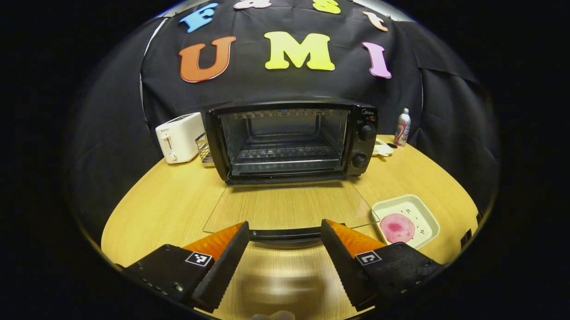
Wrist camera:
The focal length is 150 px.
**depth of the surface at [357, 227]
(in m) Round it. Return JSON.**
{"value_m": 0.21}

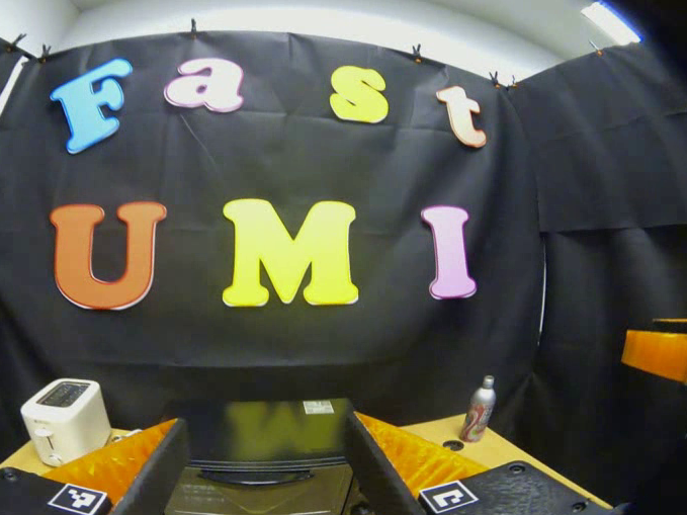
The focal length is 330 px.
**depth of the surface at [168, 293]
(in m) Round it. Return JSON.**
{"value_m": 0.63}

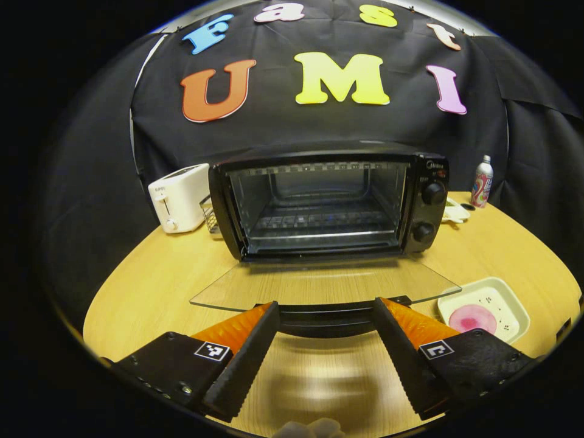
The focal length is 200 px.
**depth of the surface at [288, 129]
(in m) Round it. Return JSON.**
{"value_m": 0.56}

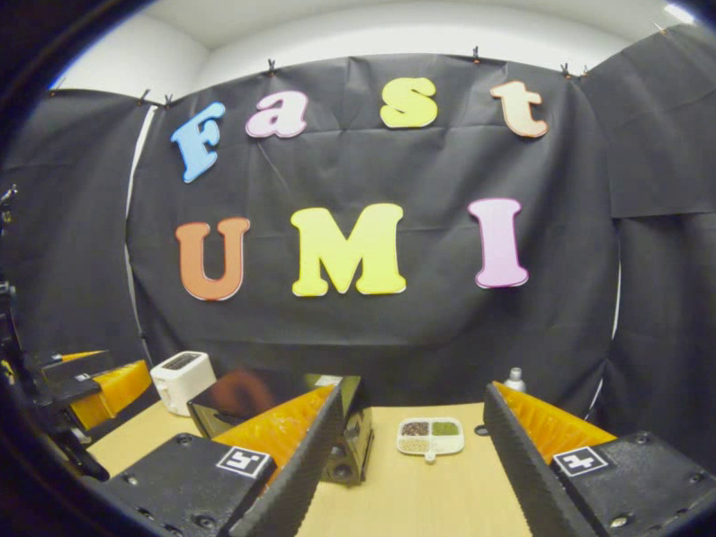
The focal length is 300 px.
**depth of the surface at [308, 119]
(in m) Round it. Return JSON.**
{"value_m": 0.88}

